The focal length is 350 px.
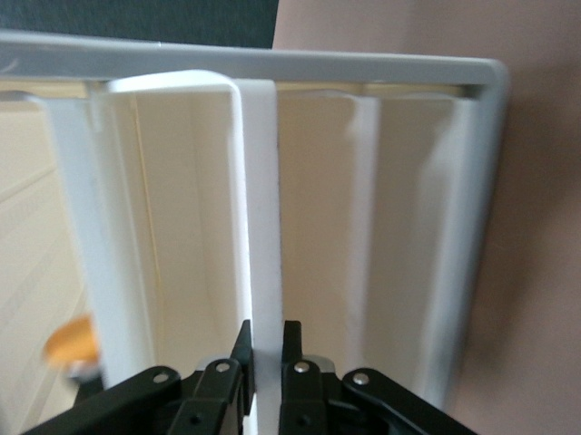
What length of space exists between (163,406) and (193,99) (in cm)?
24.6

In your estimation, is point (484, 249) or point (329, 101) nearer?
point (329, 101)

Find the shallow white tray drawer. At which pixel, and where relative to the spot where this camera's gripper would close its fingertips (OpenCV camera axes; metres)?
[264,208], offset (0.001, -0.066, -0.049)

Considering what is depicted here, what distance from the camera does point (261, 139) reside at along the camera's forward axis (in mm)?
109

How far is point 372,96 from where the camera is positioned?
183 millimetres

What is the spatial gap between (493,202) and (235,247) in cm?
18.9

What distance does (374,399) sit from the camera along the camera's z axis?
10.1 centimetres

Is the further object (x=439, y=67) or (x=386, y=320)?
(x=386, y=320)

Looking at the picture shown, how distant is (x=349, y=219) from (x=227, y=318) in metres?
0.173

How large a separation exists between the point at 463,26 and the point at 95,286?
26.4 cm

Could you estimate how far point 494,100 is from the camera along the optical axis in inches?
7.74

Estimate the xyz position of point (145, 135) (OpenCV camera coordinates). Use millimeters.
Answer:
(-123, -72, 291)

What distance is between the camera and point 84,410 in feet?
0.318

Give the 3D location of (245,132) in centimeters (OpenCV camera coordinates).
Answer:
(-1.4, -2.7, 10.6)

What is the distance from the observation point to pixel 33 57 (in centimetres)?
11.3

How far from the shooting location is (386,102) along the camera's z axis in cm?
18.7

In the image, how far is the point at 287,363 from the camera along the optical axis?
0.124 metres

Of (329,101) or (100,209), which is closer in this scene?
(100,209)
